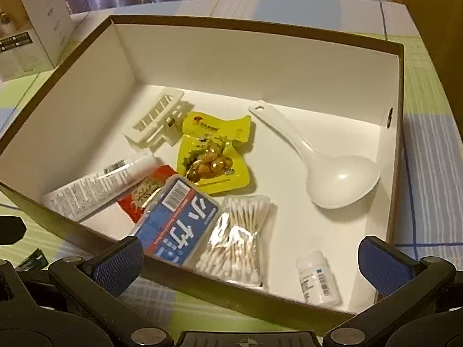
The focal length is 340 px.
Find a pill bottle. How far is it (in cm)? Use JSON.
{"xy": [317, 282], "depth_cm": 25.8}
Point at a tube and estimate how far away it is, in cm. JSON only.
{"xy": [83, 196], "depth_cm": 33.4}
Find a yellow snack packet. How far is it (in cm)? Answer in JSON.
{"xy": [208, 159], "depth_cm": 34.8}
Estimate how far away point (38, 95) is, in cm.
30.1
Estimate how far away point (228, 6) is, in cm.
57.3
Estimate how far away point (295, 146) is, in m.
0.35
